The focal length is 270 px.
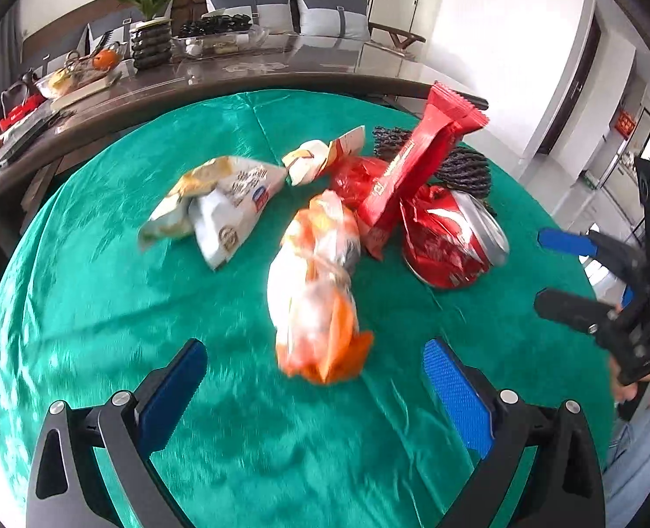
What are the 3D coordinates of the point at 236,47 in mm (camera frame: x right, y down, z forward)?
(-188, -481, 423)

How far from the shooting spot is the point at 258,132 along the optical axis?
0.266 m

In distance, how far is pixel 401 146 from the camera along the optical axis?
8.84 inches

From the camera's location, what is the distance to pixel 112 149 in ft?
0.749

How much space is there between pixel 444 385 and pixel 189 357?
0.332 ft

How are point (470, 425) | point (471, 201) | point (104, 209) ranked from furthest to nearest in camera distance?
point (104, 209) > point (471, 201) > point (470, 425)

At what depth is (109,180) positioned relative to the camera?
19.4 cm

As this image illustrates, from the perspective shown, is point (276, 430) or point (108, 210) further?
point (108, 210)

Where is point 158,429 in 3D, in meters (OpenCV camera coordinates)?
(-0.052, 0.052, 0.061)

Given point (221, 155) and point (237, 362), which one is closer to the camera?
point (237, 362)

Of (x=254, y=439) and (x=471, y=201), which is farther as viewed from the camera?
(x=471, y=201)

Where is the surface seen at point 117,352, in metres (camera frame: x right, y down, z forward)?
(-0.118, 0.050, 0.113)

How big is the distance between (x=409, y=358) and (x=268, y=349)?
0.079 m

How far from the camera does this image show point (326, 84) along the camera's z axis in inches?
14.94

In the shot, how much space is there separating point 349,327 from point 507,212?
0.265m

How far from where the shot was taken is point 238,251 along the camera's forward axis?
0.166 metres

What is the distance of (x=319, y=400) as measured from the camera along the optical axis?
12.1 centimetres

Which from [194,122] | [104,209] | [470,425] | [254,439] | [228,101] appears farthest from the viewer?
[228,101]

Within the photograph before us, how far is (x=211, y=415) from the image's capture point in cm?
10.7

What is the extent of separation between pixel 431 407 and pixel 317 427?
63mm

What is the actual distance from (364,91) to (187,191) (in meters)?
0.425

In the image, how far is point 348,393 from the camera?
0.124 meters

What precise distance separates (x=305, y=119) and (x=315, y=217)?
21.8cm
